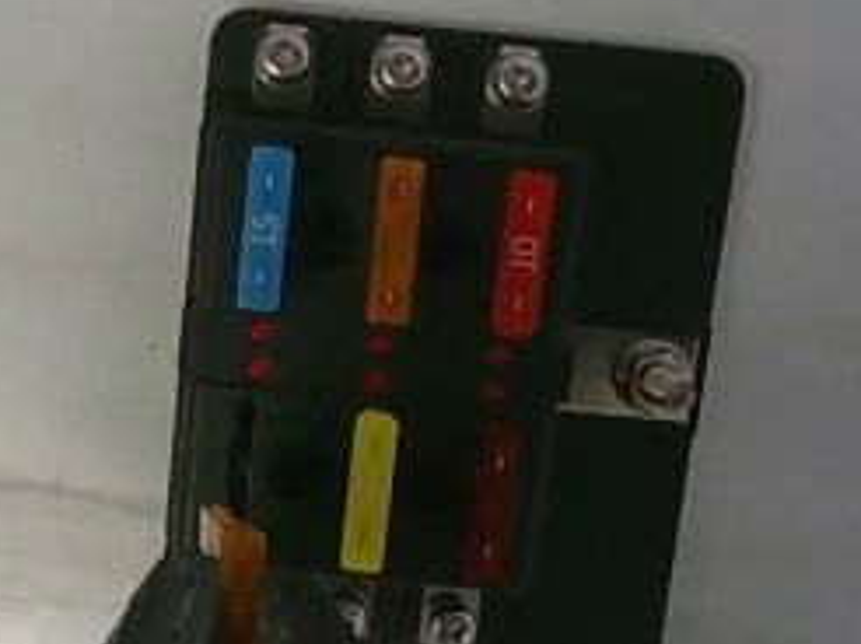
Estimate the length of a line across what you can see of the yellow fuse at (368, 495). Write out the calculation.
Physical span ~ 2.1 cm
Endpoints: (360, 573), (379, 409)
Apparent span = sqrt((379 - 360)**2 + (573 - 409)**2) = 165 px
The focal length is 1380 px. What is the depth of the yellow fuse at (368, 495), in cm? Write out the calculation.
Depth = focal length * physical span / apparent span = 1380 * 2.1 / 165 = 17.6 cm
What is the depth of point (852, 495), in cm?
19.2
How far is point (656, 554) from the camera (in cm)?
19.0
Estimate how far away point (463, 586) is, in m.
0.180
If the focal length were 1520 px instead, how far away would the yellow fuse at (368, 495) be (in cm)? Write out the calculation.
Depth = focal length * physical span / apparent span = 1520 * 2.1 / 165 = 19.3 cm
